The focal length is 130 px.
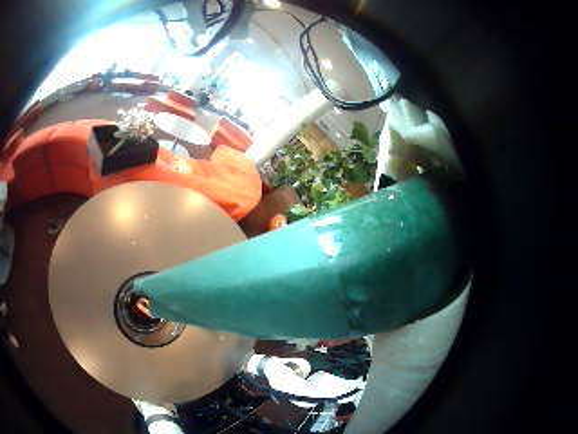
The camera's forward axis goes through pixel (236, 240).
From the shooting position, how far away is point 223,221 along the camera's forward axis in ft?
2.39

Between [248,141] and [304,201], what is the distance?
3.63 meters

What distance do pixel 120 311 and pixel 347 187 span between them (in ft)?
17.30

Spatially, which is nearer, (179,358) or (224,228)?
(179,358)

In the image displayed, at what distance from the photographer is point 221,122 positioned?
2466 mm

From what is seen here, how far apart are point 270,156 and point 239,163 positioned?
99.2 centimetres

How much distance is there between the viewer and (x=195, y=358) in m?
0.35

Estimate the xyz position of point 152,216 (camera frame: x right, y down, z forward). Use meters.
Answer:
(-0.323, -0.098, 0.481)

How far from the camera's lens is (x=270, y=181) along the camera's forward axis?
3.27 meters

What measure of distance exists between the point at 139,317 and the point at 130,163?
0.81 meters

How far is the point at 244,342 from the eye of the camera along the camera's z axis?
487 millimetres

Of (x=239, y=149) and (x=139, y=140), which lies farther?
(x=239, y=149)

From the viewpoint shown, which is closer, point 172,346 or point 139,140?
point 172,346

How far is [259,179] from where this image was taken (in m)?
2.38

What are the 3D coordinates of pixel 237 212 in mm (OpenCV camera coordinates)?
(35, -314, 1471)

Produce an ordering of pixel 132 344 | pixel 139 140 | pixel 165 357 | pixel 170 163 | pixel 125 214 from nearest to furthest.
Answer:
pixel 132 344
pixel 165 357
pixel 125 214
pixel 139 140
pixel 170 163

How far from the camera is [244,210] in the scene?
1571 mm

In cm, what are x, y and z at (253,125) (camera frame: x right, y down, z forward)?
(68.4, -405.1, 381.0)

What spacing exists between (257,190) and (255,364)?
2121 millimetres

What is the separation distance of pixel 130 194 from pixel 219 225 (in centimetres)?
43.6

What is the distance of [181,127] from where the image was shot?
1.46 metres

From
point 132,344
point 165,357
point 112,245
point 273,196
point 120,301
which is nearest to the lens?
point 120,301

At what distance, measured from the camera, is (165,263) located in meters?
0.44
